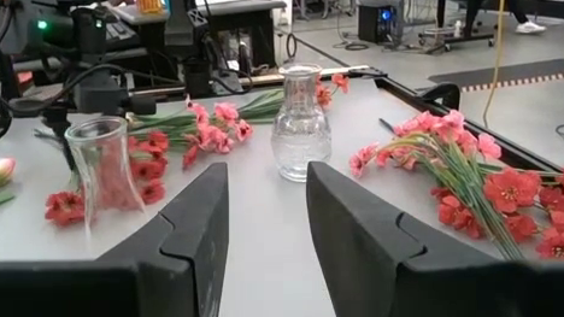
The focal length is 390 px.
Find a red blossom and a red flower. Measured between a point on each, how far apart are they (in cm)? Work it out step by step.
Red blossom: at (65, 209), depth ≈ 42.6 cm
Red flower: at (560, 245), depth ≈ 31.6 cm
Gap in the image plane ≈ 45.1 cm
Depth gap = 42.6 - 31.6 = 11.0 cm
Distance = sqrt(gap in the image plane^2 + depth gap^2) = sqrt(45.1^2 + 11.0^2) = 46.4 cm
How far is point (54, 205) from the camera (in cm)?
42.4
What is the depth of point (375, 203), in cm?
7.7
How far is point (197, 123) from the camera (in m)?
0.584
